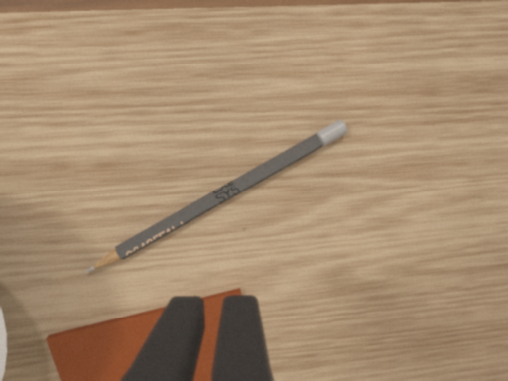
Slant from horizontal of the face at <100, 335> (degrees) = 0
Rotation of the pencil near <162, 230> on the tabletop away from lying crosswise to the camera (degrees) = 29
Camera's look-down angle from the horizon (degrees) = 75
